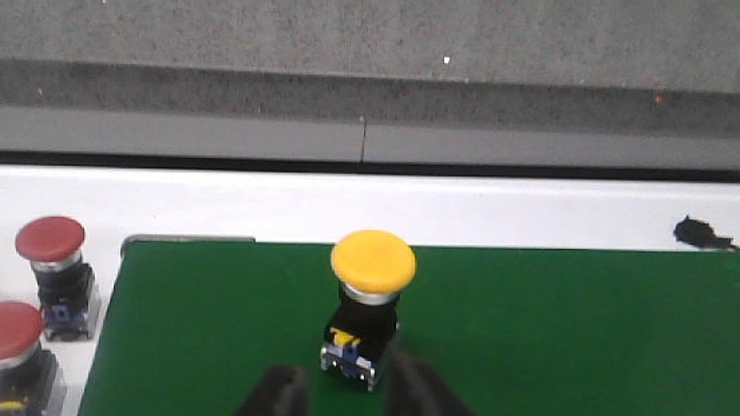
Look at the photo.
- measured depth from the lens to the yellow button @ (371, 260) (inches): 11.8
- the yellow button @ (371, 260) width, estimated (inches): 1.5
